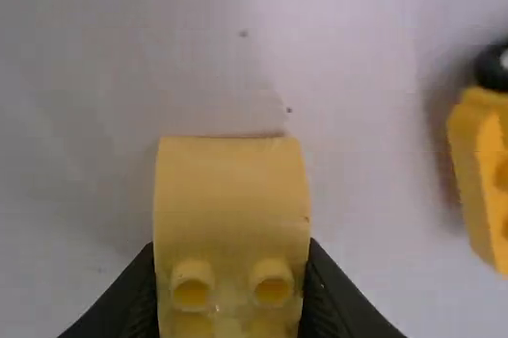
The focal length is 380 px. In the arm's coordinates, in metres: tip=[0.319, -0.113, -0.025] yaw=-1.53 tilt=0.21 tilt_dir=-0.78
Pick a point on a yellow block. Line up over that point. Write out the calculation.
Yellow block: pixel (230, 197)
Where the gripper would land: (230, 260)
Offset right in the image ≈ -0.003 m
Offset up in the image ≈ 0.026 m
Image right, in the arm's axes = (cos(yaw), sin(yaw)) = (cos(-1.53), sin(-1.53)) = (0.041, -0.999)
Image up, in the arm's axes = (-sin(yaw), cos(yaw)) = (0.999, 0.041)
Move = offset right × image right + offset up × image up = -0.003 × (0.041, -0.999) + 0.026 × (0.999, 0.041) = (0.026, 0.004) m
New position = tip + move = (0.319, -0.113) + (0.026, 0.004) = (0.345, -0.109) m
Length of the move = √(0.026² + 0.004²) = 0.026 m
Already lined up (within 0.02 m)? 0.026 ≥ 0.02, so no
